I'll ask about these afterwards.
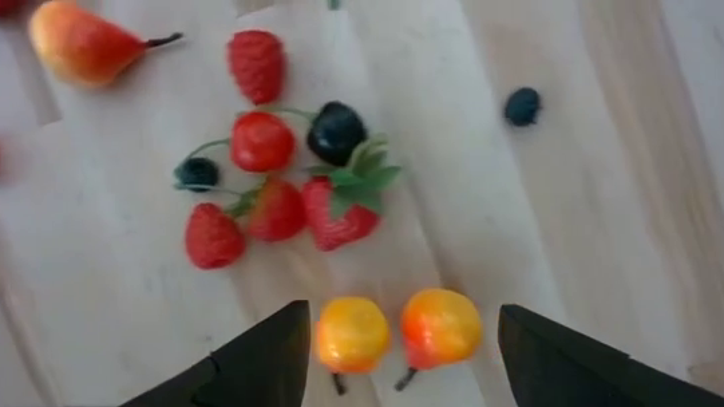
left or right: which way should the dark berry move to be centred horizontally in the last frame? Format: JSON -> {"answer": "left"}
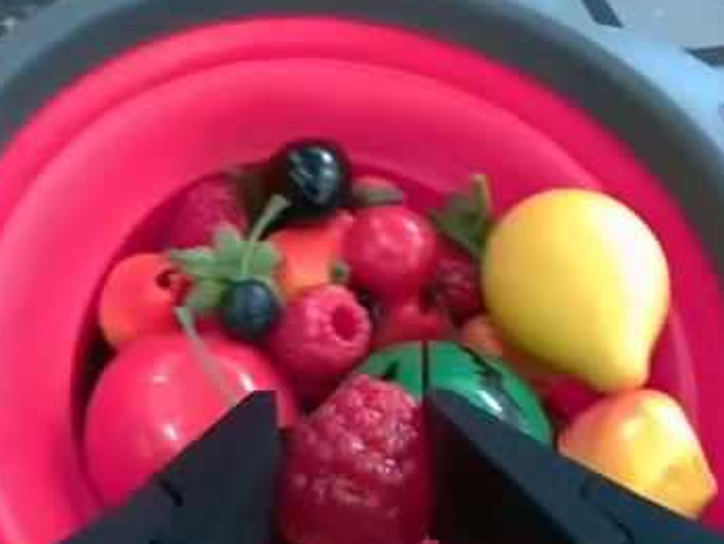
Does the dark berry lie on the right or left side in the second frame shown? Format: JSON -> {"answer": "left"}
